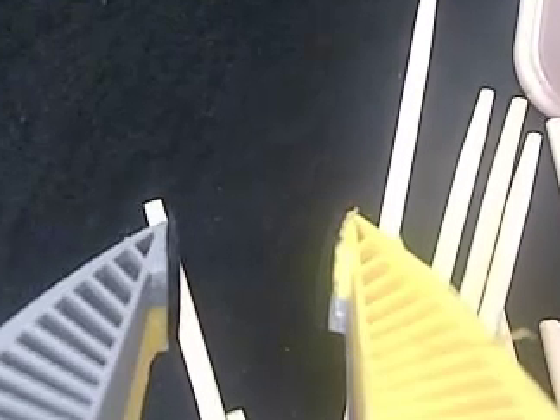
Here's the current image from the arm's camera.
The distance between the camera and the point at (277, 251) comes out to 8 inches.
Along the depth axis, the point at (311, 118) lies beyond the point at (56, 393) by 5 inches.
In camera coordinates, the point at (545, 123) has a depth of 9 inches.
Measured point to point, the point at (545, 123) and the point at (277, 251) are 3 inches apart.
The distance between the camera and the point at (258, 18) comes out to 9 inches.
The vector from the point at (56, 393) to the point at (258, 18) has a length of 6 inches.
